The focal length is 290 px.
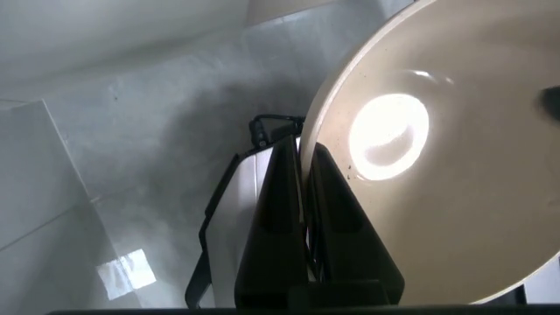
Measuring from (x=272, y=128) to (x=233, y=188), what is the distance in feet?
0.408

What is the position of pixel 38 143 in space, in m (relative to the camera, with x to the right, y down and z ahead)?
(-0.463, -0.036, 0.547)

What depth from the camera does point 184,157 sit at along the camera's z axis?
2.193 feet

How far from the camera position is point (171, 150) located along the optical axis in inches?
25.96

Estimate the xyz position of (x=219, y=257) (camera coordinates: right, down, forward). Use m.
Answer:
(-0.100, 0.163, 0.484)

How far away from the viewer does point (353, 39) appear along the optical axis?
68.2 cm

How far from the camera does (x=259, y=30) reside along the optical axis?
0.633 meters

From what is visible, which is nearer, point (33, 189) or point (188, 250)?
point (33, 189)

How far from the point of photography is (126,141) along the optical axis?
0.639 m

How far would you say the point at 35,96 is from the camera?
0.535m

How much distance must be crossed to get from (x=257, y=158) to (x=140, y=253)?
464mm

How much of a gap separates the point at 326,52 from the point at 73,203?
2.134 feet

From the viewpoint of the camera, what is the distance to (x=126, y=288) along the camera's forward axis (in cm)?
69.5

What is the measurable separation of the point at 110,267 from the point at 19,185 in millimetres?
285

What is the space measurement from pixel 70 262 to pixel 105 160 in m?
0.220

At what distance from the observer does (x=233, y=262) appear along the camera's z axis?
48.3 centimetres

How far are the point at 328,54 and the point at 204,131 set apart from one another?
1.132 ft

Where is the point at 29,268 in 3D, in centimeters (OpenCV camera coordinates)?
(-39.4, 16.9, 44.8)

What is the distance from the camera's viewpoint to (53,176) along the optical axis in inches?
22.13

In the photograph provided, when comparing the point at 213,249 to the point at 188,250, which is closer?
the point at 213,249

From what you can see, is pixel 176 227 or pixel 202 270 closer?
pixel 202 270
